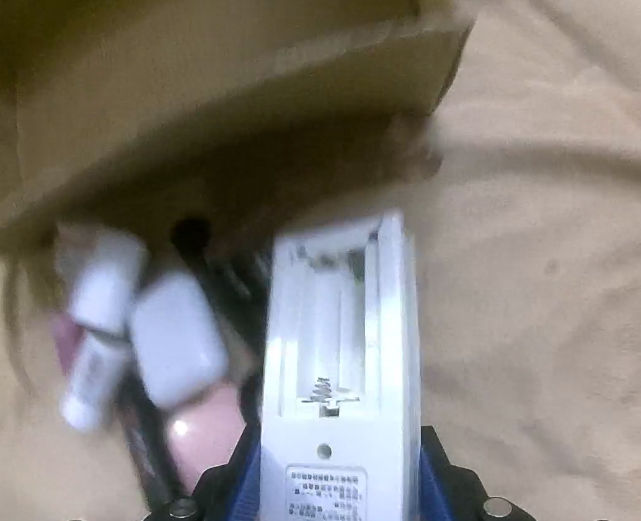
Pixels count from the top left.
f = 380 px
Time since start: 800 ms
Question: The spot at pixel (187, 171) is how far from the camera, in metres? Just the number.
Answer: 0.172

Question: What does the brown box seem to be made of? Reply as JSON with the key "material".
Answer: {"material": "cardboard"}

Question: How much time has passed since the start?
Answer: 800 ms have passed since the start.

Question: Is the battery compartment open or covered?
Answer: The battery compartment is open, with no cover on it.

Question: Please report the distance between the lens and the spot at pixel (245, 26). [metres] Just the number.
Answer: 0.162

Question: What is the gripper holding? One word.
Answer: Remote

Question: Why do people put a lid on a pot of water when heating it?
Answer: A lid keeps the heat in so the water boils faster.

Question: depth of the white remote located at (337, 437)
[metres] Just the number.
Answer: 0.091

